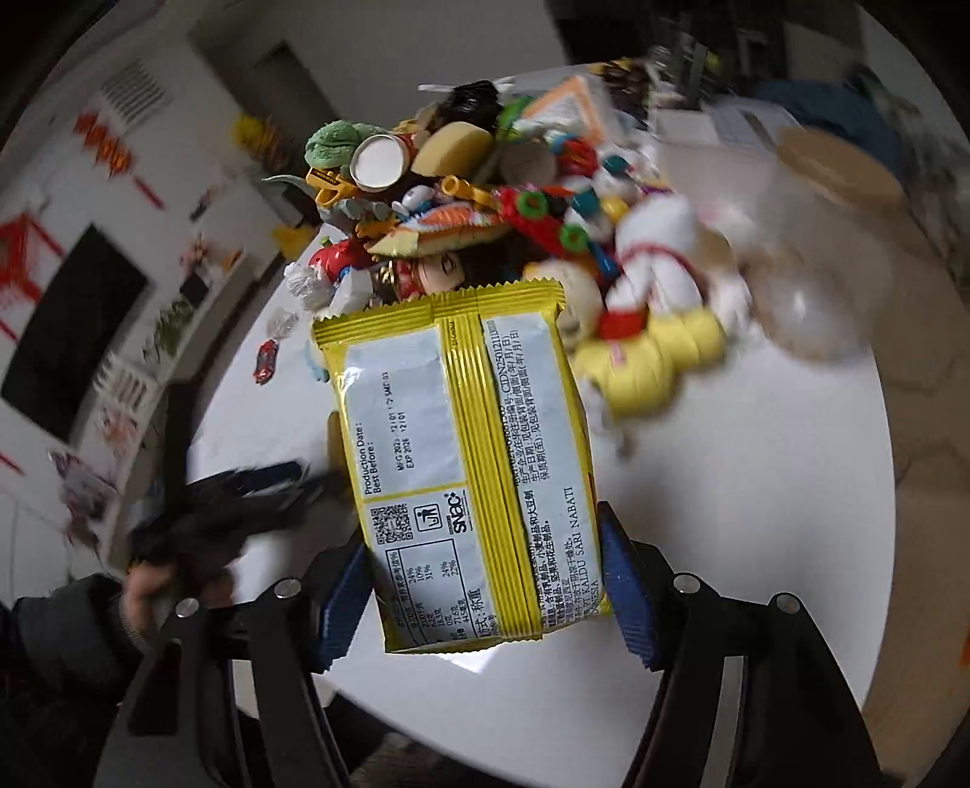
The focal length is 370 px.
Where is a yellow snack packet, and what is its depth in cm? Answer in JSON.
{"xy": [460, 437], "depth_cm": 10.1}
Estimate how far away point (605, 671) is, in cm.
16.9
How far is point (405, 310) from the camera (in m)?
0.11
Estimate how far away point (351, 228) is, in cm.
28.6
